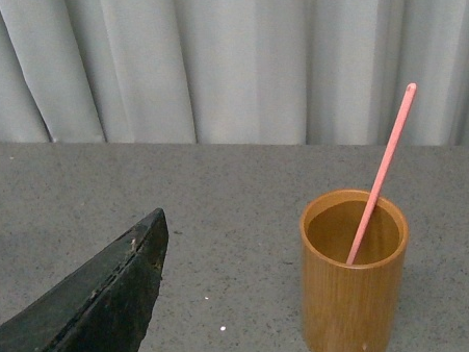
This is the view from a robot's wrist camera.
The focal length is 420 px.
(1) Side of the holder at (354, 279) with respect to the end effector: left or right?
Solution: right
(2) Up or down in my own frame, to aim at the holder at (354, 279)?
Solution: down
